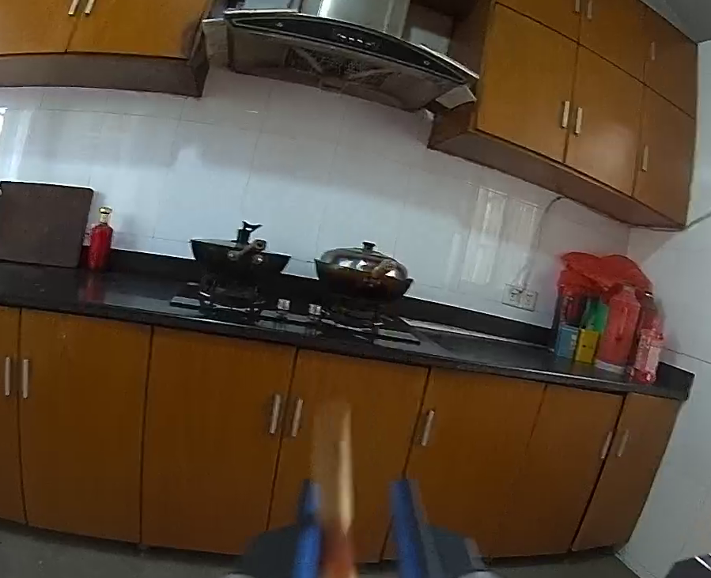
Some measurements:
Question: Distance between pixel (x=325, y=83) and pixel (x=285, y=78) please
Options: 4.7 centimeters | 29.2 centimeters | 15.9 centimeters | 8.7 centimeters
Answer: 15.9 centimeters

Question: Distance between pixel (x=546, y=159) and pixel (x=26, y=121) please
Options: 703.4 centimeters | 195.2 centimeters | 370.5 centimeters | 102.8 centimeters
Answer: 195.2 centimeters

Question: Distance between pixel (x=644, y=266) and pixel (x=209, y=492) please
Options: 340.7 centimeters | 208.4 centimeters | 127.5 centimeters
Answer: 208.4 centimeters

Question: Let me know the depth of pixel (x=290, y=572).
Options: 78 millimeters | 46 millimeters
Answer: 78 millimeters

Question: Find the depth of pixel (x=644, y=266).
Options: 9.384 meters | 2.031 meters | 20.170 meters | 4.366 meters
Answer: 2.031 meters

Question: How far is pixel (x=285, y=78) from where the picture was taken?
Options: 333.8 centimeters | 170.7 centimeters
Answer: 170.7 centimeters

